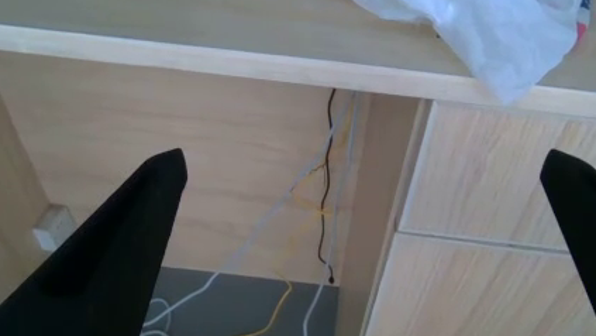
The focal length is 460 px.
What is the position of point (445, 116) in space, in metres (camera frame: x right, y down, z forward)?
(0.099, -0.034, 0.303)

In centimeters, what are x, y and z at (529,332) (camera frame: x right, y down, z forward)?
(23.8, 16.9, 45.5)

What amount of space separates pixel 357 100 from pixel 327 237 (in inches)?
14.46

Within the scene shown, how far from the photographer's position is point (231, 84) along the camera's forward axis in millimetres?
864

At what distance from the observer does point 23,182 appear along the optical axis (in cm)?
104.2

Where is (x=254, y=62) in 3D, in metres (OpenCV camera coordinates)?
(-0.026, -0.064, 0.292)

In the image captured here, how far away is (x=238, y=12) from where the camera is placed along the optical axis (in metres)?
0.34

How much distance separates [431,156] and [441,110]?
3.8 centimetres

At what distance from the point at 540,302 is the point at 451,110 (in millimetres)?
242

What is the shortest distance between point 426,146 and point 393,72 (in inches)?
2.59

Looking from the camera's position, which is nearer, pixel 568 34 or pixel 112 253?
pixel 112 253

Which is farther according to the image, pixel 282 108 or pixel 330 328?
pixel 330 328

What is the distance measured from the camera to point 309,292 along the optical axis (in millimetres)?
1183

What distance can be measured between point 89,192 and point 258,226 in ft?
1.28

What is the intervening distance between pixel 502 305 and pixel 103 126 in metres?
0.82

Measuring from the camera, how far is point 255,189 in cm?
102.0

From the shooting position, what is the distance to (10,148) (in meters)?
0.99

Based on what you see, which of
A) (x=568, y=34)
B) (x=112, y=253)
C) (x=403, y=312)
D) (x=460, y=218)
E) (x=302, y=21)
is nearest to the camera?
(x=112, y=253)

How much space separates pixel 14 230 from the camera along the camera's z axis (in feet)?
3.39

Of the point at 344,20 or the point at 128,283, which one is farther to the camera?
the point at 344,20

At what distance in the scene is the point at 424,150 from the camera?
1.061 ft

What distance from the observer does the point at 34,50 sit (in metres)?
0.31

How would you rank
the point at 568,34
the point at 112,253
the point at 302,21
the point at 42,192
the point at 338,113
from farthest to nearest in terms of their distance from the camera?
1. the point at 42,192
2. the point at 338,113
3. the point at 302,21
4. the point at 568,34
5. the point at 112,253
